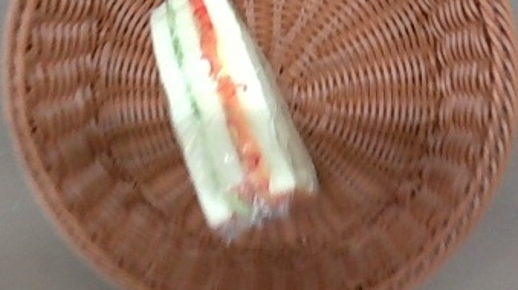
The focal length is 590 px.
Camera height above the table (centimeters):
39
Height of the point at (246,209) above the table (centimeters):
13
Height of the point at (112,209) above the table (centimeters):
3
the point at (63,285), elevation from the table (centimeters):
0
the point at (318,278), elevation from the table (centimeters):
3
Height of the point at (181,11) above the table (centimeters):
5
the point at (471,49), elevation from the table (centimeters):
4
